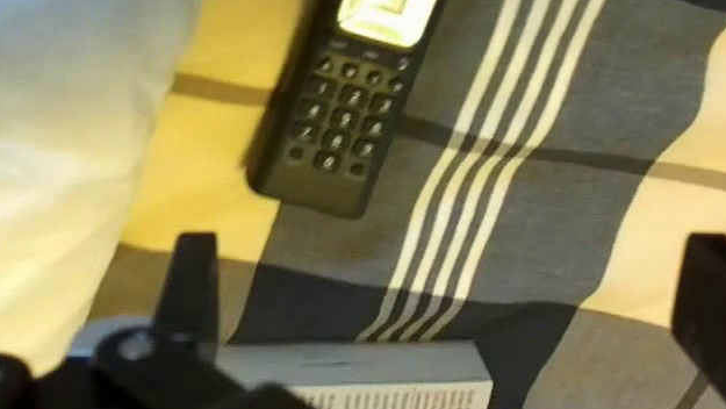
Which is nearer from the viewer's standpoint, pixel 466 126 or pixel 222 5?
pixel 222 5

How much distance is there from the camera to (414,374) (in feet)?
1.312

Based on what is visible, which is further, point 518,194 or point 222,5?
point 518,194

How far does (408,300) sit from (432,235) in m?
0.035

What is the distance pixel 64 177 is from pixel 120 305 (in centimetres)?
10.1

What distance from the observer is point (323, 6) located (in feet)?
1.014

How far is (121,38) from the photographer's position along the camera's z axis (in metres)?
0.253

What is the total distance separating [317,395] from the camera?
0.387 m

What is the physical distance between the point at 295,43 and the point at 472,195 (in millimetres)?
106

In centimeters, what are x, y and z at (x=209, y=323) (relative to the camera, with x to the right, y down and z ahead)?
(-2.4, 1.9, 13.3)

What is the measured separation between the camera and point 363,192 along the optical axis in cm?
34.7

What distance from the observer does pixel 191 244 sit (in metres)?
0.147

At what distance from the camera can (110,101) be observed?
0.875 ft

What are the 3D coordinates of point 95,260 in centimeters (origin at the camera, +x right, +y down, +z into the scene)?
(-10.2, 2.2, 31.8)

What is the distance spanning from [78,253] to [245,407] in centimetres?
22.9

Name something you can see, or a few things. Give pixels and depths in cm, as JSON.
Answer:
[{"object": "remote", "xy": [346, 116], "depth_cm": 32.6}]

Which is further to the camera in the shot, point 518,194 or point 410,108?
point 518,194

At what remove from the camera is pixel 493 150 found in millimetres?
366
